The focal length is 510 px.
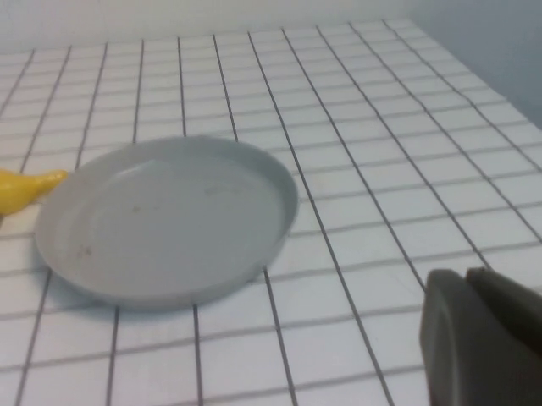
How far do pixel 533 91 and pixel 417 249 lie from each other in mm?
597

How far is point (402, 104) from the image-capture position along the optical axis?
1.922 ft

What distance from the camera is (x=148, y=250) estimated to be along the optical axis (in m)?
0.38

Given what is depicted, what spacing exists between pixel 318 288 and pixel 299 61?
1.445 feet

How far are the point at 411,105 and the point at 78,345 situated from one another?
43.5 centimetres

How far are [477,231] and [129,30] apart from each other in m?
0.55

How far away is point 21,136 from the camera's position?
21.13 inches

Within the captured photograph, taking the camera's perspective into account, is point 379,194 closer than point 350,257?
No

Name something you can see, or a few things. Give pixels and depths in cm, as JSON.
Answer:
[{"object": "grey plate", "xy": [170, 220], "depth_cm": 40.6}]

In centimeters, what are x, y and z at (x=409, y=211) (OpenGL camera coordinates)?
(11.5, 0.2, -42.3)

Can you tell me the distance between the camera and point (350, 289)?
35.0 cm

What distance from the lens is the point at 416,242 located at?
1.280 ft

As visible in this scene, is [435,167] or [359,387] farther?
[435,167]

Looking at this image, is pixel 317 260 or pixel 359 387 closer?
pixel 359 387

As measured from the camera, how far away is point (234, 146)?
1.541 ft

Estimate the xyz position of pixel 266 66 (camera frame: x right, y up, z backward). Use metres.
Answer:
(-0.004, 0.199, -0.692)

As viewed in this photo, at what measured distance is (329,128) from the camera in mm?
541

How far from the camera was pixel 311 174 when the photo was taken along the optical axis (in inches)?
18.50
